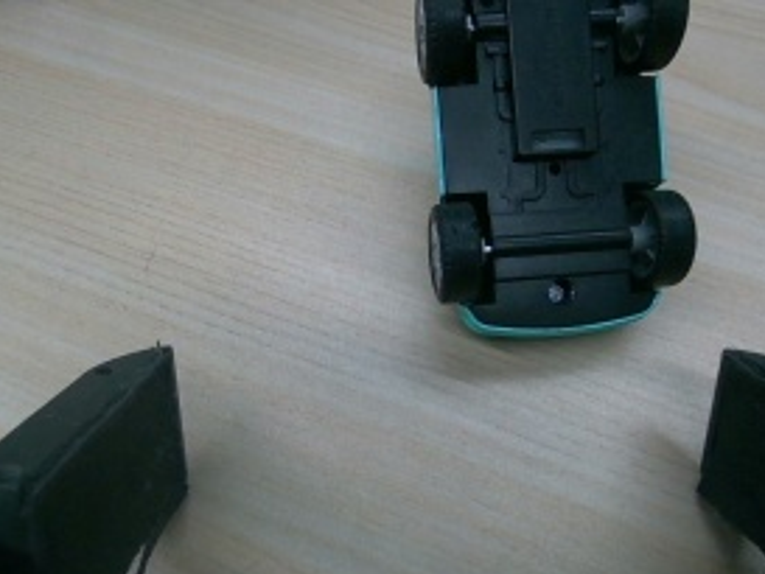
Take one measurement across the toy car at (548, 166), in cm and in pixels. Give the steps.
True span ≈ 3.8 cm
Edge pixels: (439, 169), (663, 163)
Span in pixels = sqrt((663 - 439)^2 + (169 - 163)^2) = 224 px
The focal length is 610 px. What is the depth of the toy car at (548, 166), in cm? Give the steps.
Distance = focal length * true span / span in pixels = 610 * 3.8 / 224 = 10.3 cm
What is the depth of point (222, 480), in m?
0.100
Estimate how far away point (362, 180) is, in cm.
13.1
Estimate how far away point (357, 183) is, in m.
0.131
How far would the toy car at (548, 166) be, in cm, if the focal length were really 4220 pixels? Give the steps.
Distance = focal length * true span / span in pixels = 4220 * 3.8 / 224 = 71.6 cm
